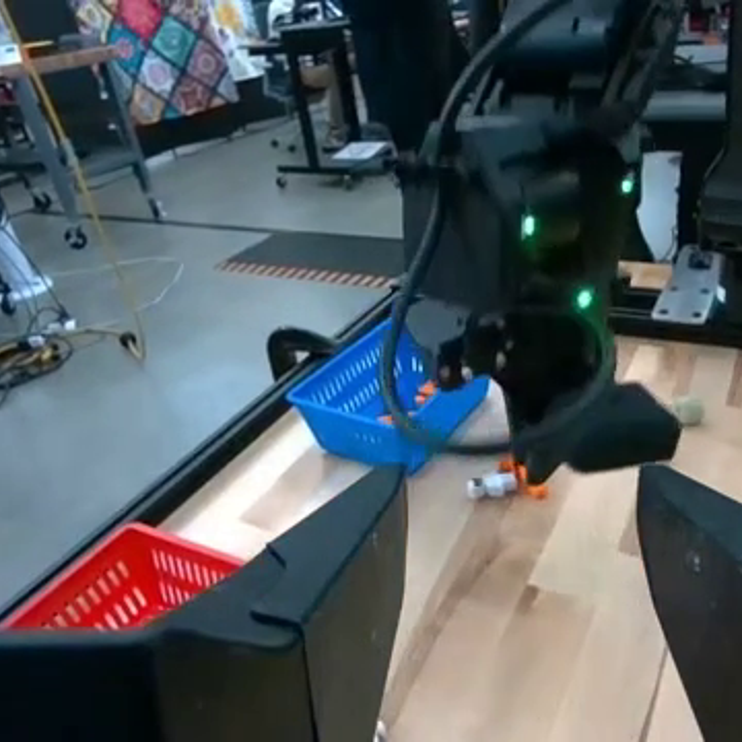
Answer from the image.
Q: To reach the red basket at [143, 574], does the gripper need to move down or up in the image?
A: down
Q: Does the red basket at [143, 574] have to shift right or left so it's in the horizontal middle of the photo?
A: right
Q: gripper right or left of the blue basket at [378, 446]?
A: right
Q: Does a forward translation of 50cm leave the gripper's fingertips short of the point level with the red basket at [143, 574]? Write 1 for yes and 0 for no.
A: 0
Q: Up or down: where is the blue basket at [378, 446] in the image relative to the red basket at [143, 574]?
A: up
